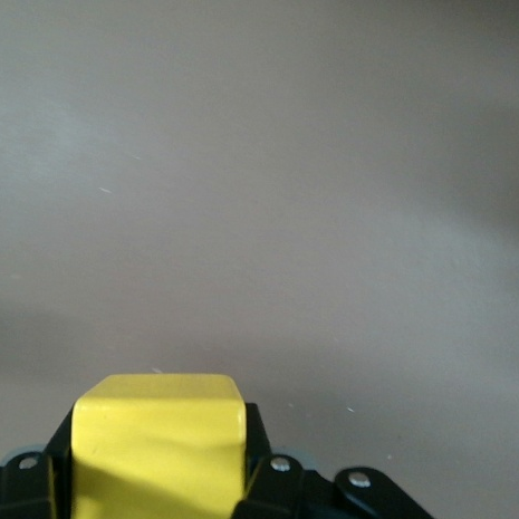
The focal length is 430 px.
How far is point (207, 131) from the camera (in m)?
0.322
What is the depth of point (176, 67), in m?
0.319
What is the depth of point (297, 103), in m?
0.321
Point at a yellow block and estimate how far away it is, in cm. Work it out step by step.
Pixel: (161, 438)
Edges: (74, 454), (243, 454)
Span in pixels = 243 - 74 = 169 px
True span ≈ 4.6 cm
Depth = focal length * true span / span in pixels = 430 * 4.6 / 169 = 11.7 cm
